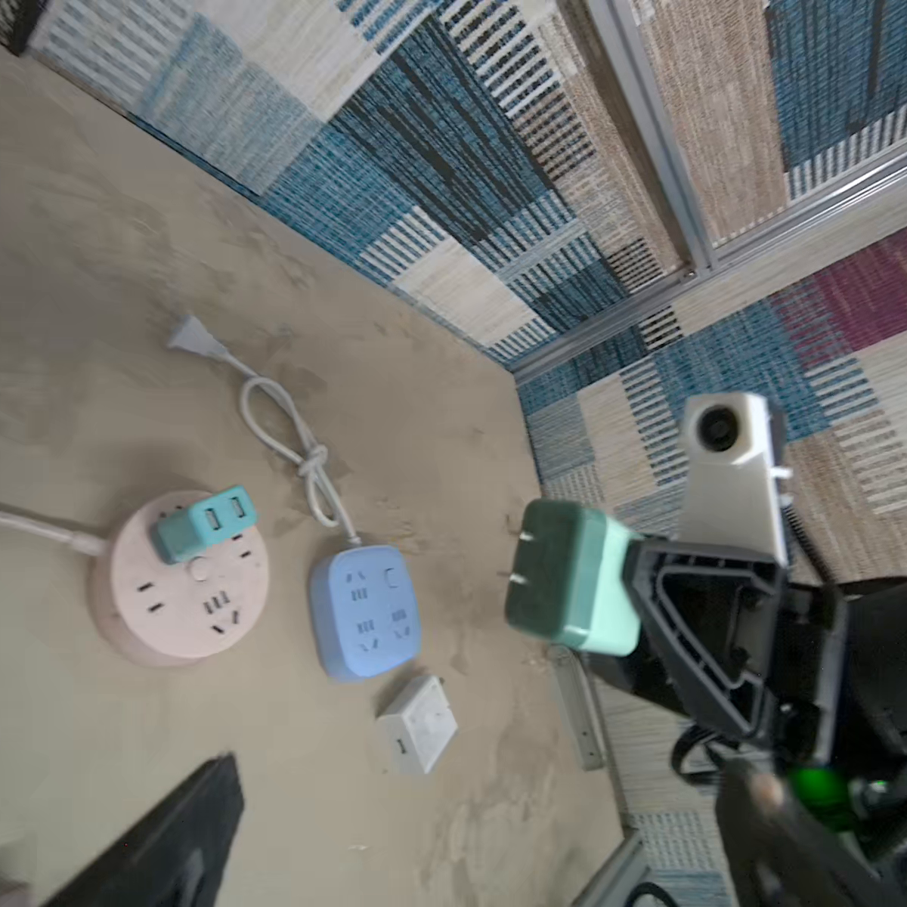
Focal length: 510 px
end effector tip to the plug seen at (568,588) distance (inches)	2.6
